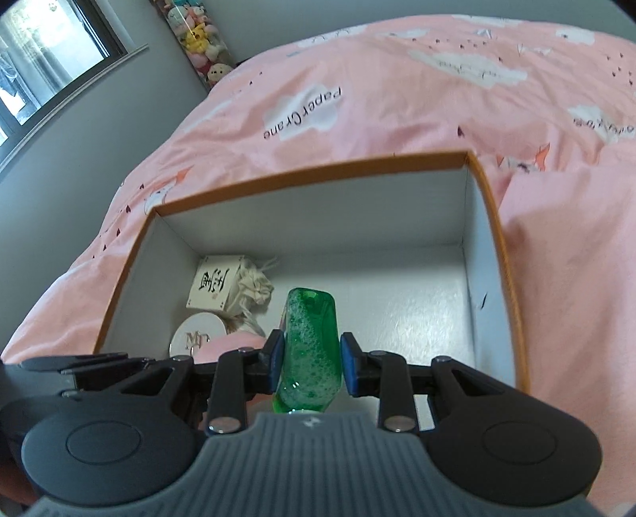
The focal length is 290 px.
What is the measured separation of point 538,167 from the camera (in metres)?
0.272

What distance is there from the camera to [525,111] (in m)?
0.314

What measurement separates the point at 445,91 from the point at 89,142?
153.7 cm

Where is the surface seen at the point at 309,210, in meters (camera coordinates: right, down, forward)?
(-0.003, -0.050, 0.254)

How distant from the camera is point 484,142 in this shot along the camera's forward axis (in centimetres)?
30.2

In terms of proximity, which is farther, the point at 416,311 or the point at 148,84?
the point at 148,84

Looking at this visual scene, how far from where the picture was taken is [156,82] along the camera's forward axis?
1402 mm

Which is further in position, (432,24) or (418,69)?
(432,24)

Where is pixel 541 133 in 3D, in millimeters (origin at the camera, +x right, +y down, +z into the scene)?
(304, -179, 279)

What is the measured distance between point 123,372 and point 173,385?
5.04 inches

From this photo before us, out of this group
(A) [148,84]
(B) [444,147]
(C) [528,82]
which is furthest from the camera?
(A) [148,84]

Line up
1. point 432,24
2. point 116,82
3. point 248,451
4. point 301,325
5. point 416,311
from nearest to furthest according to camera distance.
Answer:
point 248,451, point 301,325, point 416,311, point 432,24, point 116,82

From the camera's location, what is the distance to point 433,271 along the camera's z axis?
0.263 metres

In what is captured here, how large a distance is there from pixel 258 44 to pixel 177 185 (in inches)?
71.77

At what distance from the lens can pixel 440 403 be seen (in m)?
0.070

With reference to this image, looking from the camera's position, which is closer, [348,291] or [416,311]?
[416,311]

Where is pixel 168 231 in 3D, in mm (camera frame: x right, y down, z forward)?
(-156, -40, 295)

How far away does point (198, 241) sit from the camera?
316mm

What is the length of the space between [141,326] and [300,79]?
1.589 ft

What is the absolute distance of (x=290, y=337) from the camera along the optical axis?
0.135 meters

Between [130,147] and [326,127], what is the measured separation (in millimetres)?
1414

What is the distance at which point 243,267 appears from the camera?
0.300 meters

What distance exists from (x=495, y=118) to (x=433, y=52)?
0.963ft
